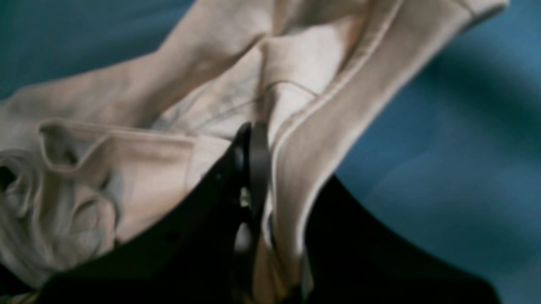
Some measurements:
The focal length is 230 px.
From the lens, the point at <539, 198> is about 81 mm away.
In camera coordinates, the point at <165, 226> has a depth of 60 mm.
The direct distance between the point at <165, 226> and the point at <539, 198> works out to 126 mm.
